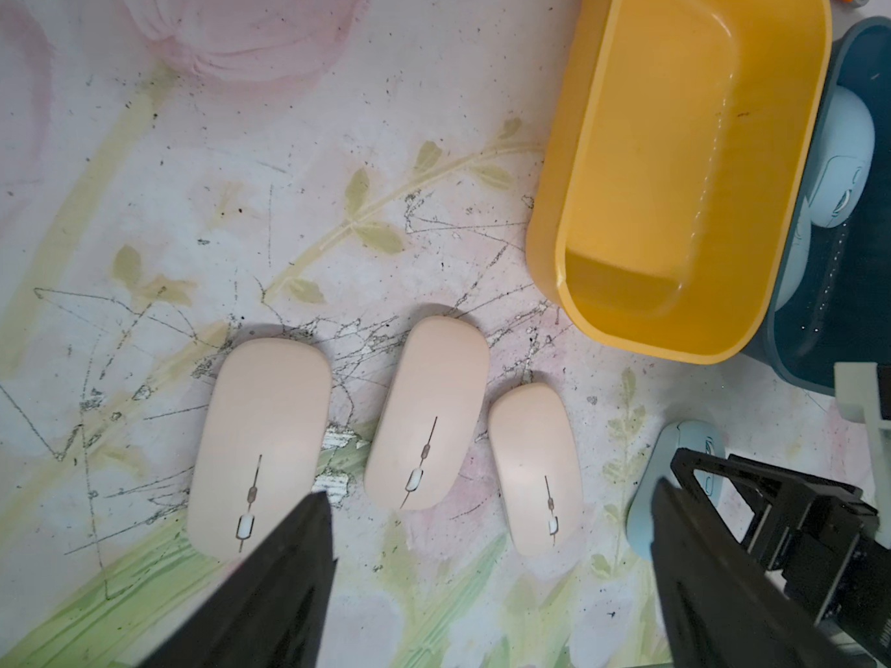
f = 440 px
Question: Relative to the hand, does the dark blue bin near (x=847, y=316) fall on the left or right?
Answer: right

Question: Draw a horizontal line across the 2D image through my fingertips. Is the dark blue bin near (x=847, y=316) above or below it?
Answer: above

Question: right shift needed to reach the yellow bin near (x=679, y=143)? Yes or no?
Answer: yes

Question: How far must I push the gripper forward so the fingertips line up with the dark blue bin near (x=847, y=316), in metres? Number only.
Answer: 0.257

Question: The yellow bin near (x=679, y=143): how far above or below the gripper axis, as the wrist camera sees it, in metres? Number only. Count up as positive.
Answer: +0.022

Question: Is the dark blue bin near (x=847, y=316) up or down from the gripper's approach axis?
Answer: down

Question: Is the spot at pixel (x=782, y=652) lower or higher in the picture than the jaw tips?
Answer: lower

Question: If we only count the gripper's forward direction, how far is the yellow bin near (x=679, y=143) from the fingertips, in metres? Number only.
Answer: 0.262

